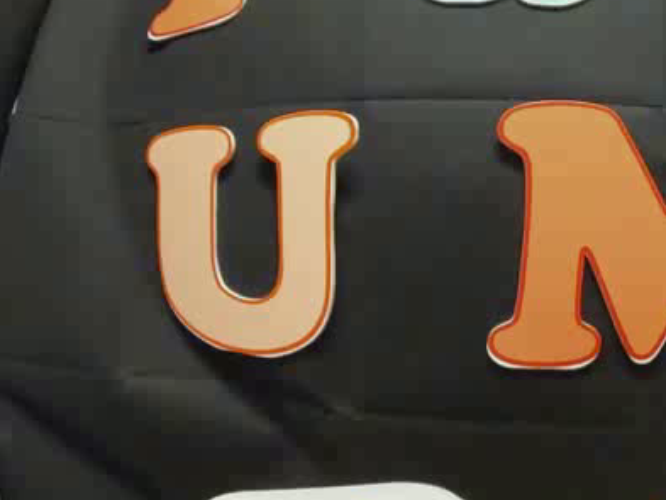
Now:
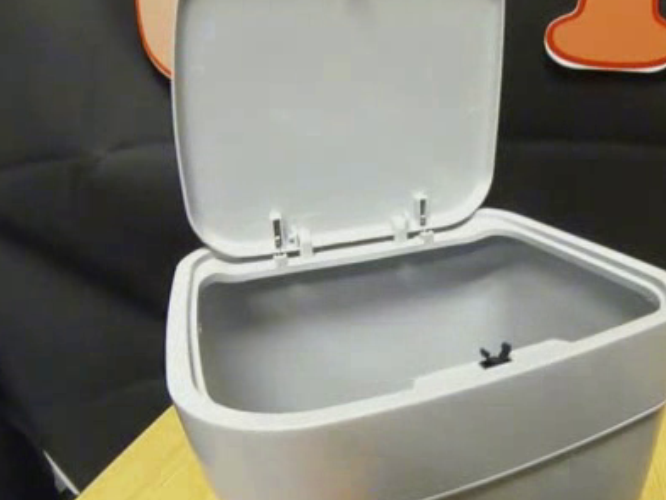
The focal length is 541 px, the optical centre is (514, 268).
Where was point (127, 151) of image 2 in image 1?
[147, 378]
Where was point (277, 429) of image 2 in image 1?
out of view
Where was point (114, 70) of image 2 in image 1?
[136, 302]
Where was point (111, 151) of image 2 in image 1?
[133, 375]
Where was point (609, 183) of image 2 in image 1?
[541, 453]
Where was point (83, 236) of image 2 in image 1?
[103, 435]
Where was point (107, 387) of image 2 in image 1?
out of view
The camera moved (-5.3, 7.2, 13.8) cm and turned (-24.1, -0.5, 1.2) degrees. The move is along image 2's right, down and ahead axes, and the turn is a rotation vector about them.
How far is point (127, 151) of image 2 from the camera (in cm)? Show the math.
Match in image 1: (147, 378)
Lens distortion: too large to triangulate
Estimated depth ~ 49.7 cm
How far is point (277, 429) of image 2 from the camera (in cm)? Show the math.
Match in image 1: out of view, so can't triangulate
Estimated depth ~ 14.1 cm
